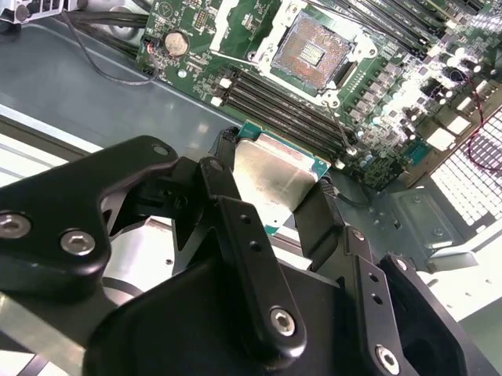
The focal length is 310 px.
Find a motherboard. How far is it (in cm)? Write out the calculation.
Location: (366, 82)
Edges: (190, 95), (490, 95)
Span in pixels = 490 − 190 = 300 px
Actual span ≈ 28.5 cm
Depth = focal length × actual span / span in pixels = 310 × 28.5 / 300 = 29.4 cm
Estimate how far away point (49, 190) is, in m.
0.072
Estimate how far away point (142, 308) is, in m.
0.061
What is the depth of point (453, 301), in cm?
53.9
